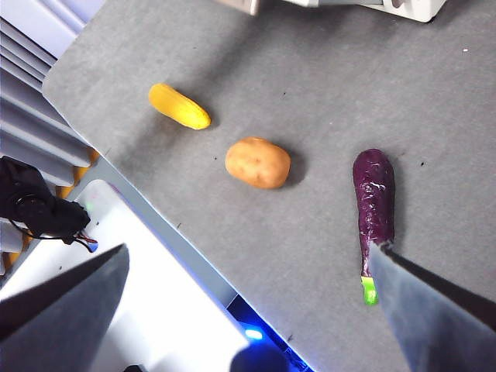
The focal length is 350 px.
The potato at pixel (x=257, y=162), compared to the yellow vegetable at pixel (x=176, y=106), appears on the right side in the image.
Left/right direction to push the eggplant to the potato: left.
